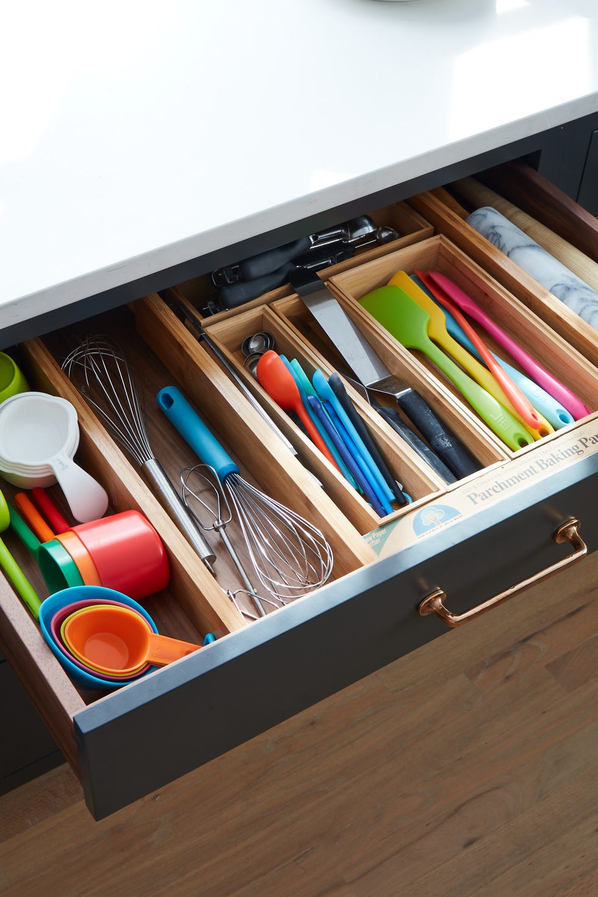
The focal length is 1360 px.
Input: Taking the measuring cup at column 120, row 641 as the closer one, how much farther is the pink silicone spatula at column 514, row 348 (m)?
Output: About 0.23 meters
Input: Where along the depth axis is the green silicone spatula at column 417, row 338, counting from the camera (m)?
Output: About 1.49 meters
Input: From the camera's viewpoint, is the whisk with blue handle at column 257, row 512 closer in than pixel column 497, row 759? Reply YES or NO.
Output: YES
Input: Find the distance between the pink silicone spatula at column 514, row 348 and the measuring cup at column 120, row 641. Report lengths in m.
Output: About 0.54 meters
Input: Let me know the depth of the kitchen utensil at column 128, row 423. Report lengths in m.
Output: About 1.45 meters
